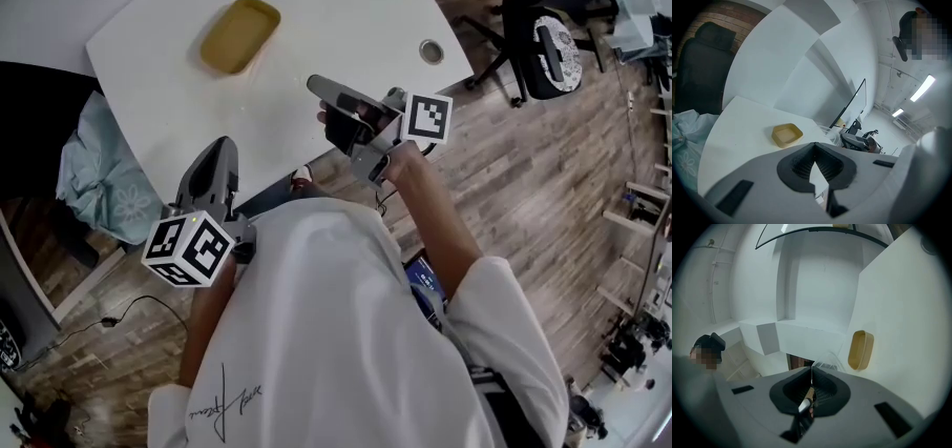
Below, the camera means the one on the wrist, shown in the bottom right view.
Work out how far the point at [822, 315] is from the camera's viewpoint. 680 millimeters
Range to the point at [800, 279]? 569 millimeters
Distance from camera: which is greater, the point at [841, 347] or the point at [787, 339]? the point at [787, 339]
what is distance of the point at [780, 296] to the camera 616 millimeters
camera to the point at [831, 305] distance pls 614 millimeters
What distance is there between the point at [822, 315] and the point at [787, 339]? 458 millimeters
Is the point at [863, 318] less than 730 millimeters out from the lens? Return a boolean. true
